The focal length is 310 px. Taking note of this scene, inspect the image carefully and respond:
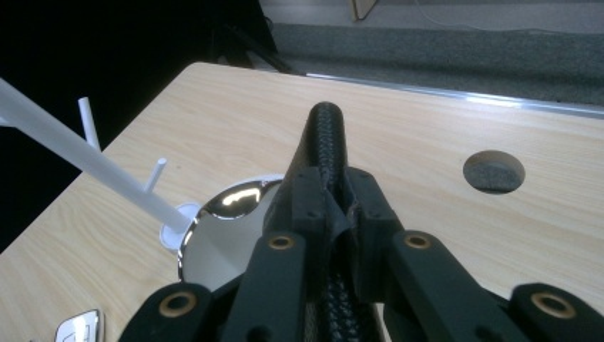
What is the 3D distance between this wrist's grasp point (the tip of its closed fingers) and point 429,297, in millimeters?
62

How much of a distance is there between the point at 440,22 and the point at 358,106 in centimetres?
139.9

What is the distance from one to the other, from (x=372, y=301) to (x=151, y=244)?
1.157ft

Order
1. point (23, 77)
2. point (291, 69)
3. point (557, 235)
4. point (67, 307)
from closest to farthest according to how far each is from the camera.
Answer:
point (557, 235) < point (67, 307) < point (23, 77) < point (291, 69)

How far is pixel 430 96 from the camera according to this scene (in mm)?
364

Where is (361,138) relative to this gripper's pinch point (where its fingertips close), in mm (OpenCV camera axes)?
(61, -43, 248)

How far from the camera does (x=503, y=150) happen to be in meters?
0.297

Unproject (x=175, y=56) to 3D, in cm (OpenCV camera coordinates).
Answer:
(-48.0, -43.8, 117.9)

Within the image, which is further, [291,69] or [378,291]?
[291,69]

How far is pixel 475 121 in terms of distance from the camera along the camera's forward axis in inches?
12.80

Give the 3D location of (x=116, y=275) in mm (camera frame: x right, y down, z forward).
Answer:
(-215, 122, 357)

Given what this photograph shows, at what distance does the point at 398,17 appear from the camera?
1608 mm

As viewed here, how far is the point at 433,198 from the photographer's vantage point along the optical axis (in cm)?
29.2

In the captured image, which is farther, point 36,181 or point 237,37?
point 237,37

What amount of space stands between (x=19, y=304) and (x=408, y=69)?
143.3 centimetres

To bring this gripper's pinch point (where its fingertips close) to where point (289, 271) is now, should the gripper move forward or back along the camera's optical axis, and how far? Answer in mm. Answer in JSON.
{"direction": "back", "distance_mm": 52}

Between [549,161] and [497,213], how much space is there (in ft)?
0.233

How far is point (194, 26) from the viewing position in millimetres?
1221

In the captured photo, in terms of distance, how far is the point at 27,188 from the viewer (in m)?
0.700

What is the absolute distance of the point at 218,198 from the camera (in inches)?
8.39

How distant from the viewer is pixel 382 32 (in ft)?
5.187

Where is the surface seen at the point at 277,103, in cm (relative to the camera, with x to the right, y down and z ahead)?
(-3.5, -9.7, 44.6)

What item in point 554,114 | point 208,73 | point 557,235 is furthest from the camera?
point 208,73

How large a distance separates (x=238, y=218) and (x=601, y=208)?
0.926 ft

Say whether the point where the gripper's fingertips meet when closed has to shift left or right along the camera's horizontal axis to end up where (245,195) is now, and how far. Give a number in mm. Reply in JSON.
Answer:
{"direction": "left", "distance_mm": 46}

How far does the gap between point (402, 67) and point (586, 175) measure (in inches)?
48.89

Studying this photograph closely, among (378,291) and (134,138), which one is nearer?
(378,291)
